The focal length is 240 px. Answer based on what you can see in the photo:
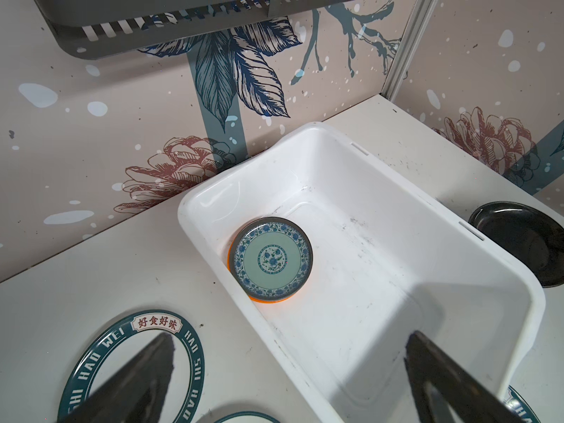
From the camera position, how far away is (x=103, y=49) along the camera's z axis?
0.202m

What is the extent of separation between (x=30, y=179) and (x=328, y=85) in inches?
25.10

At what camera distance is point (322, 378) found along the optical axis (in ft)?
1.181

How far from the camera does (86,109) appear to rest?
1.161ft

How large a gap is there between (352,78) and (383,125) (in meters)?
0.158

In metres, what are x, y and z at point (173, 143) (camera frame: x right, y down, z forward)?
(-0.213, -0.125, 0.473)

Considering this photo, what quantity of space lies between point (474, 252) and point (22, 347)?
2.228 feet

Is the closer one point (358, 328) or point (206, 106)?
point (358, 328)

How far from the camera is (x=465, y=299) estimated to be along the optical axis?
0.379m

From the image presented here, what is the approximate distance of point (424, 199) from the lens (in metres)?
0.367

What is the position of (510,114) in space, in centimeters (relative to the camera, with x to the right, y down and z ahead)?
(58.8, -23.4, 58.7)

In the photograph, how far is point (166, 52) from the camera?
0.370 m

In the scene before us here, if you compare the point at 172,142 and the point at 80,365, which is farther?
the point at 172,142

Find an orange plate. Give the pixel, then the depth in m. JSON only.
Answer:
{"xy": [263, 300], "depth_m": 0.398}

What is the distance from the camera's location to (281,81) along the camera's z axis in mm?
542

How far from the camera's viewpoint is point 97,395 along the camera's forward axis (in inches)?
2.65

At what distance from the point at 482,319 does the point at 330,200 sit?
12.14 inches

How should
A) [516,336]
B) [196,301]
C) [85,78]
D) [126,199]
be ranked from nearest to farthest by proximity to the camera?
[516,336] < [85,78] < [196,301] < [126,199]
